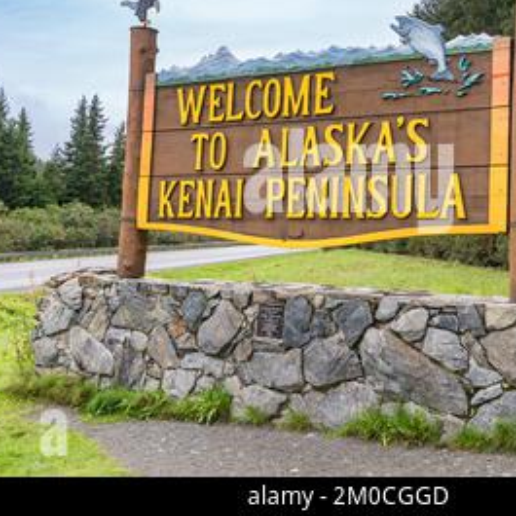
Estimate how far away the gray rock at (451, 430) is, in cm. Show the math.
Edges: (449, 415), (449, 445)
Physical span: about 19.5 cm
Apparent span = 445 - 415 = 30 px
Focal length: about 770 px
Distance = focal length * physical span / apparent span = 770 * 19.5 / 30 = 500.5 cm
